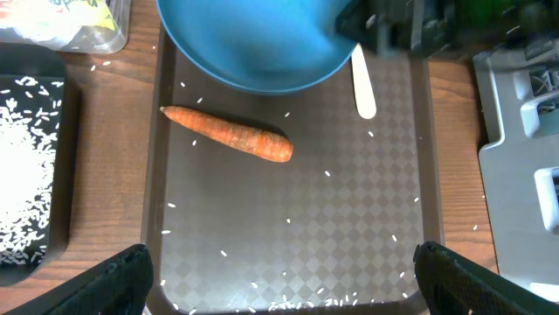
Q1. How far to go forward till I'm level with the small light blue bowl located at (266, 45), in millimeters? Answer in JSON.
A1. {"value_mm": 265}

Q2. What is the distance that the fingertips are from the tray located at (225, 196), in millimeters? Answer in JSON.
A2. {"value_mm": 190}

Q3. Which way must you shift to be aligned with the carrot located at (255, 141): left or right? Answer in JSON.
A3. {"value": "left"}

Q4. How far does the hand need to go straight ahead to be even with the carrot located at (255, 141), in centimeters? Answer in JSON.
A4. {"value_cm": 17.6}

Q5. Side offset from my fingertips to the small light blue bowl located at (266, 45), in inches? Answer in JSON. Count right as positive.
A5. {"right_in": -0.6}

